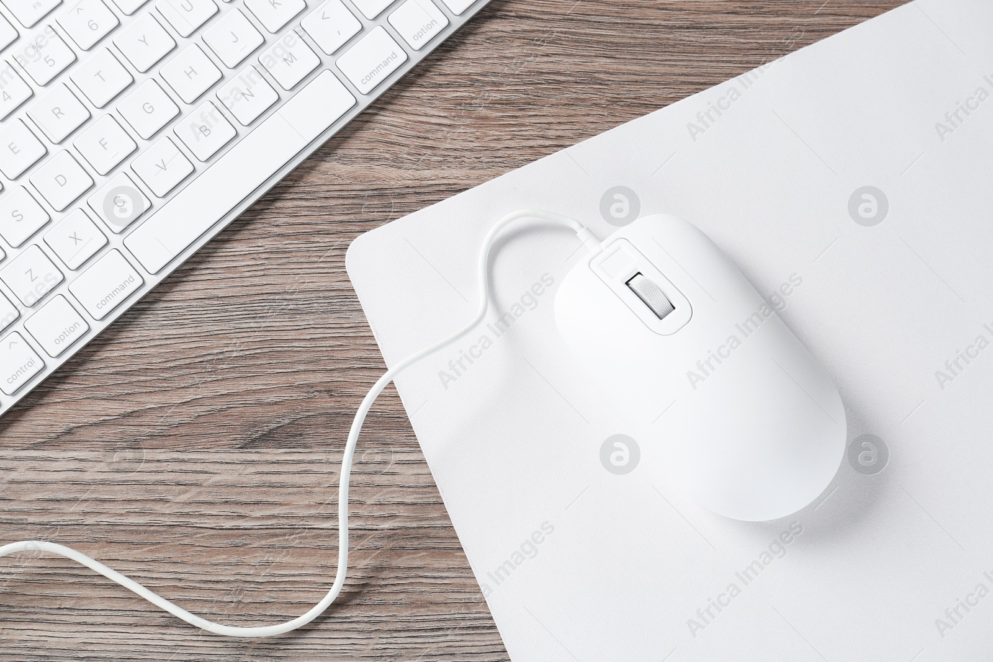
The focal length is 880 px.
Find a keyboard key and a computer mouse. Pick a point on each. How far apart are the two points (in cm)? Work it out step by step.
Keyboard key: at (239, 172), depth ~ 30.1 cm
Computer mouse: at (704, 369), depth ~ 26.8 cm
Offset in the image plane ~ 16.5 cm
Depth offset = 30.1 - 26.8 = 3.3 cm
Straight-line distance = sqrt(offset in the image plane**2 + depth offset**2) = sqrt(16.5**2 + 3.3**2) = 16.8 cm
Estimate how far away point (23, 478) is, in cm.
30.3
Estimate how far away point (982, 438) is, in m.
0.296
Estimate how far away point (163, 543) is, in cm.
29.9
